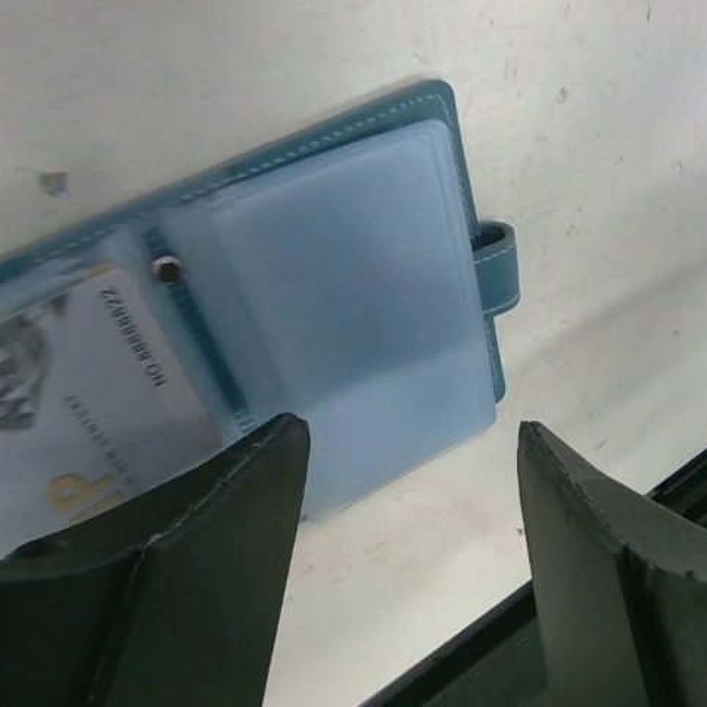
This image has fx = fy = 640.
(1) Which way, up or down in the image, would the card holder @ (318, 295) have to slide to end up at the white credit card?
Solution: Down.
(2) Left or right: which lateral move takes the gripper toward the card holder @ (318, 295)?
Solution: Left.
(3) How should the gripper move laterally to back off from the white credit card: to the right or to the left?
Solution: Right.
